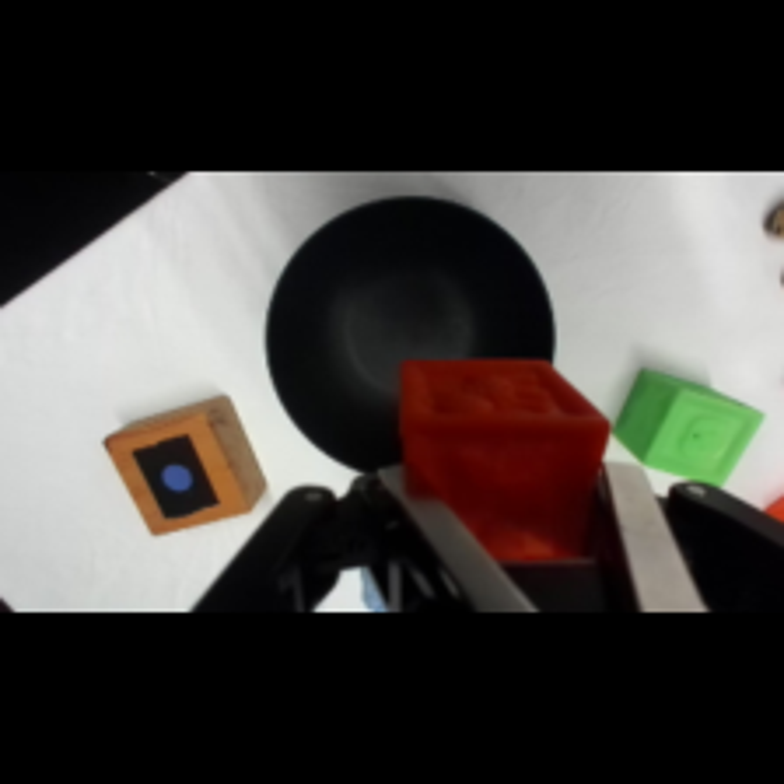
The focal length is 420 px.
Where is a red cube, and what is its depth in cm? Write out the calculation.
Position in the image: (502, 453)
Opposite edges: (404, 462), (600, 462)
Span in the image = 600 - 404 = 196 px
True span: about 5.0 cm
Distance from the camera = focal length * true span / span in the image = 420 * 5.0 / 196 = 10.7 cm
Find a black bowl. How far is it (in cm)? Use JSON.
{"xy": [376, 316], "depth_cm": 31.0}
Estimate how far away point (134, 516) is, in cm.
37.5
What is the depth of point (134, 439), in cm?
31.3
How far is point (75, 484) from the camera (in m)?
0.369
